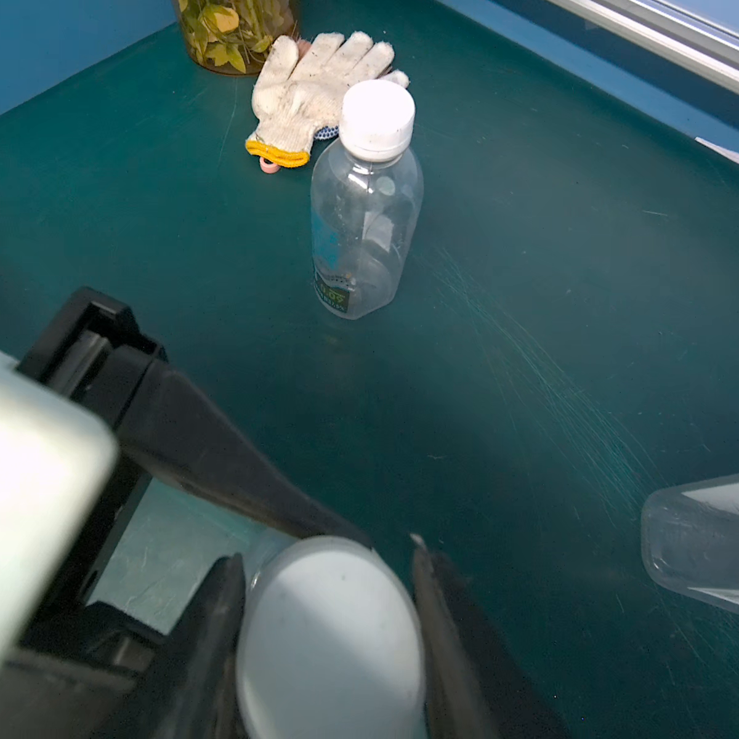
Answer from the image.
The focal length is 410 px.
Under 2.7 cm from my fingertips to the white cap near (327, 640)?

yes

